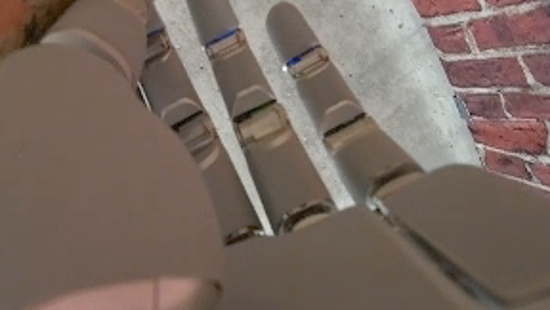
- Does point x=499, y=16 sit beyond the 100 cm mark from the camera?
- No
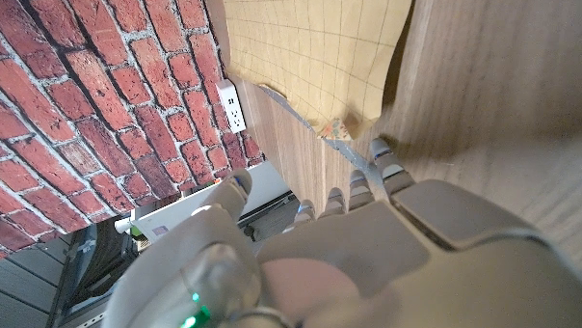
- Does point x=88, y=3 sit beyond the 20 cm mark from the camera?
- Yes
